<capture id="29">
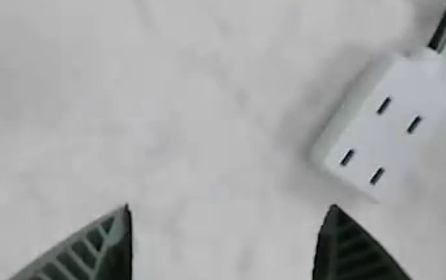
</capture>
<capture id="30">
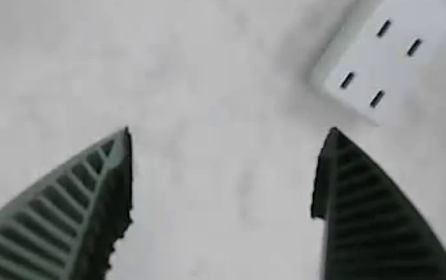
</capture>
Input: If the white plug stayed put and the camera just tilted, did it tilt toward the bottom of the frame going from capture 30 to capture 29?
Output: no
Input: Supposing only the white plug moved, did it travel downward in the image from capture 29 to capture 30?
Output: no
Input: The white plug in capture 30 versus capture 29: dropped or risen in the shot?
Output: risen
